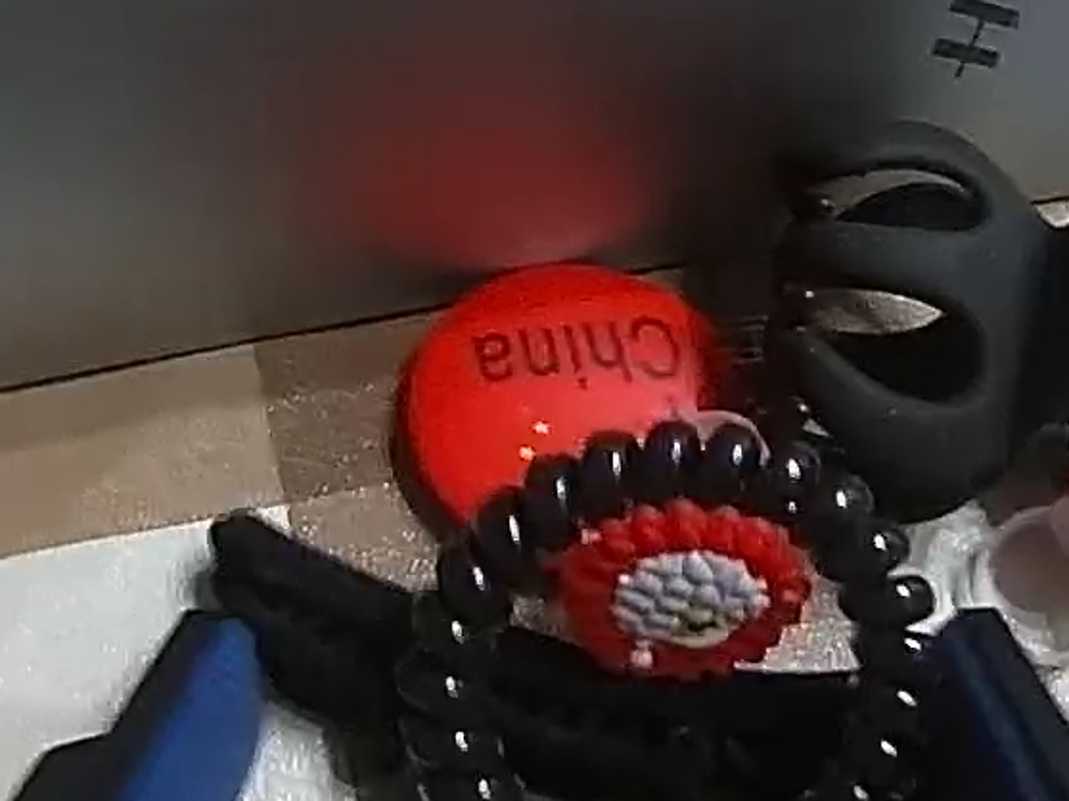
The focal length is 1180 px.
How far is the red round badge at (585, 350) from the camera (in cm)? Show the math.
Actual span ≈ 4.0 cm
Edge pixels: (402, 435), (688, 304)
Span in pixels = √((688 - 402)² + (435 - 304)²) = 315 px
Depth = focal length × actual span / span in pixels = 1180 × 4.0 / 315 = 15.0 cm
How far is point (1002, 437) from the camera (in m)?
0.13
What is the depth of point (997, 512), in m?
0.15
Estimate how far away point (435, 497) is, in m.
0.14
